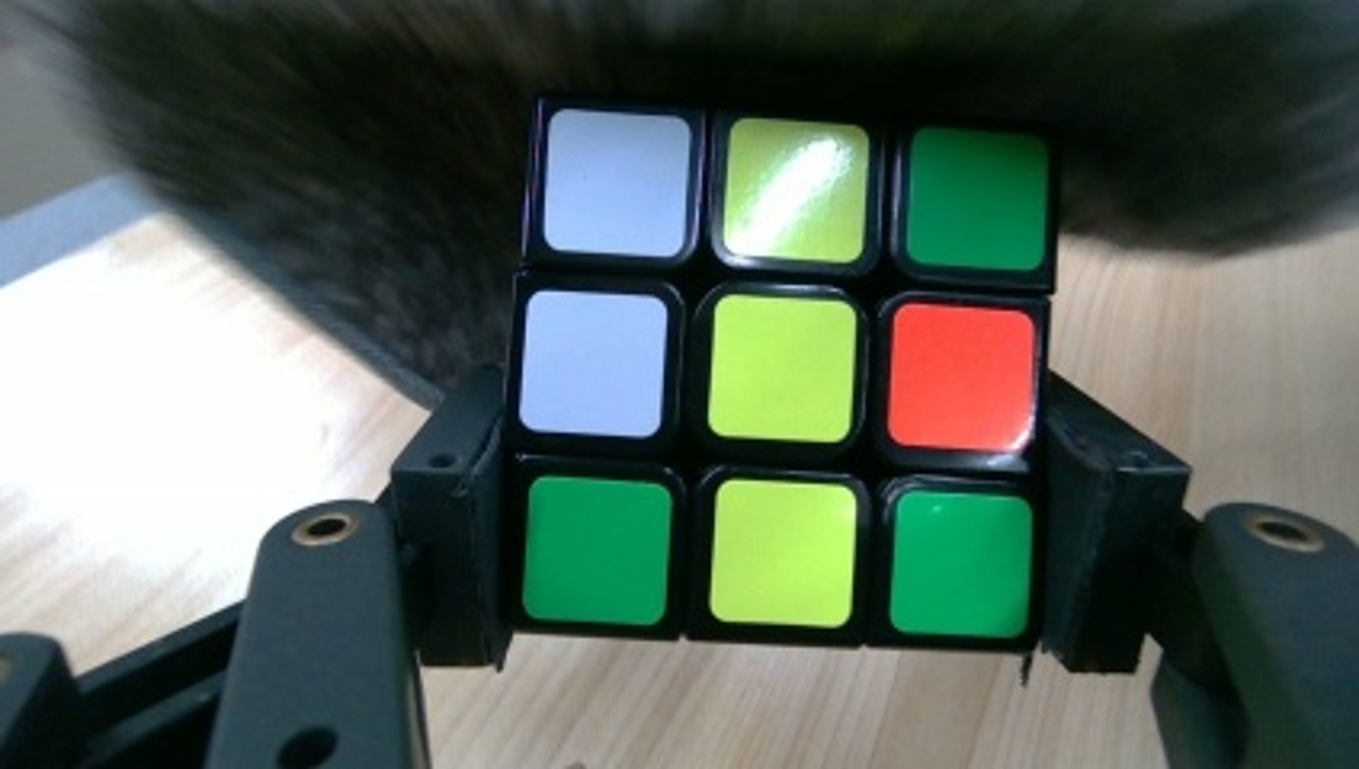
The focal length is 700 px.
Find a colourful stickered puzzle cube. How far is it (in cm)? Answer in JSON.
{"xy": [786, 280], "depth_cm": 8.2}
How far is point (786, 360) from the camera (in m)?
0.082
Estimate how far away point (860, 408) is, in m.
0.082
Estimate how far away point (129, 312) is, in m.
0.326
